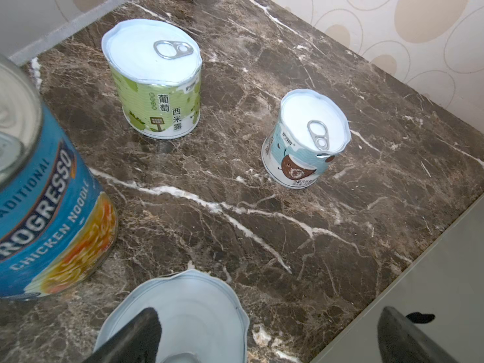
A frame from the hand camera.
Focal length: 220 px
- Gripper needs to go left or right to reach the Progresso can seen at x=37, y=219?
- Left for the Progresso can seen at x=37, y=219.
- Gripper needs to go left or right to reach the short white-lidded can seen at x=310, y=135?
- Right for the short white-lidded can seen at x=310, y=135.
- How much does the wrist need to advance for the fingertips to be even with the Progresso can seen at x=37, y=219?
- Close to 1.8 centimetres.
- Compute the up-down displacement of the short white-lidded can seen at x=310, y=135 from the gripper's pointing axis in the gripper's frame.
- That's 4.4 centimetres up, gripper frame.
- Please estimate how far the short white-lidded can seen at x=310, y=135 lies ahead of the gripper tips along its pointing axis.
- Something like 14.2 centimetres.
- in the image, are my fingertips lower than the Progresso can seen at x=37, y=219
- Yes.
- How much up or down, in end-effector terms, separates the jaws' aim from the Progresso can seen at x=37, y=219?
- Should be 3.9 centimetres up.
